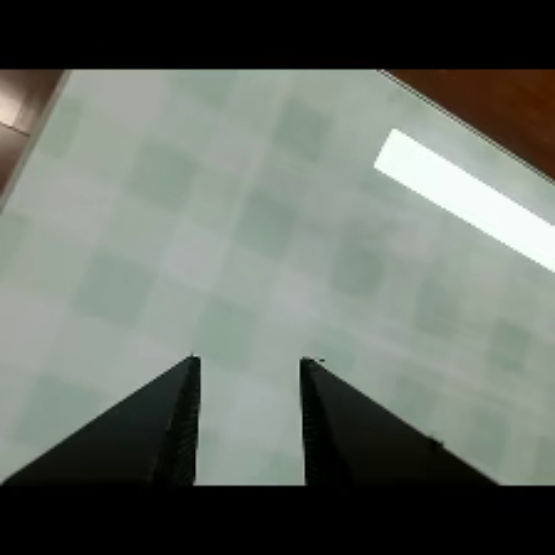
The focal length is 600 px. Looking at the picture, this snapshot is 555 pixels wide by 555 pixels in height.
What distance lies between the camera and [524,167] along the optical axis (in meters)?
0.492

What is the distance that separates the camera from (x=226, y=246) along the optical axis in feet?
1.244

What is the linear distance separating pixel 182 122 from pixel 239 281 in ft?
0.347

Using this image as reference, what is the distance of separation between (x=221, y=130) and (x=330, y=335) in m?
0.154

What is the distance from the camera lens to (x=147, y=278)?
35.6 centimetres

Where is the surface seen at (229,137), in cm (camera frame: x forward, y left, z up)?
(38.5, 1.9, 9.7)

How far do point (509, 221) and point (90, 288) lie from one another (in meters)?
0.337

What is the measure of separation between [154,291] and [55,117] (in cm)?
11.5

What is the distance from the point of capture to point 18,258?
0.328 m

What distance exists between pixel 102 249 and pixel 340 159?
7.00 inches

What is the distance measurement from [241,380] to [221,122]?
0.166 metres

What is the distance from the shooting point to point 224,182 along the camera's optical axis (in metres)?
0.381

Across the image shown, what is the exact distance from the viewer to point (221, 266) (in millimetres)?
377

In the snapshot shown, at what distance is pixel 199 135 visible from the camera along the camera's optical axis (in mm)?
377

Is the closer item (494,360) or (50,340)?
(50,340)

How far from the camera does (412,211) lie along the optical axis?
0.444m

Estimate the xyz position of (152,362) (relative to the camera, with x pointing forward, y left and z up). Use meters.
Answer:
(0.353, 0.063, -0.045)

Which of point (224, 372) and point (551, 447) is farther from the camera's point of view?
point (551, 447)

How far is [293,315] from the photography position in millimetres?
395

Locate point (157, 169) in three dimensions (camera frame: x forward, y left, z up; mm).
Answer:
(365, 62, 72)
